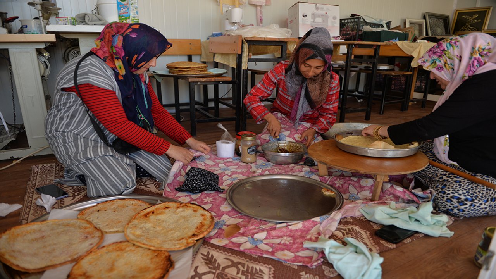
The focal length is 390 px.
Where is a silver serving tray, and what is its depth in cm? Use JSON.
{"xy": [282, 198], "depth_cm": 161.0}
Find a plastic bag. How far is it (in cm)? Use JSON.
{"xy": [262, 31], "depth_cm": 281.7}
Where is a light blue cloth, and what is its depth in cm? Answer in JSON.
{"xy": [409, 218], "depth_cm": 147.5}
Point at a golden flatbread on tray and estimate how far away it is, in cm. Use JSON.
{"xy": [169, 226], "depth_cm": 133.5}
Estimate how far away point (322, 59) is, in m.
1.967
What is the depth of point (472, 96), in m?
1.455
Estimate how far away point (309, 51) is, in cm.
197.3
